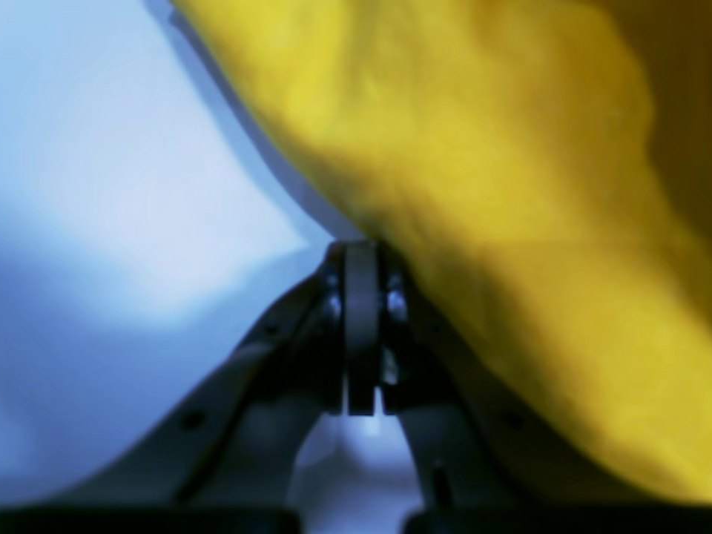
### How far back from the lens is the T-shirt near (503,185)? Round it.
11cm.

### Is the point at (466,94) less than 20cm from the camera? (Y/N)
Y.

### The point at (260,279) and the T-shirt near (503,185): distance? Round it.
7cm.

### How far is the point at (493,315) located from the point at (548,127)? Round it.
5cm.

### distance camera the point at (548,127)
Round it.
11cm.

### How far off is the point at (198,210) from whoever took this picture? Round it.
12cm.

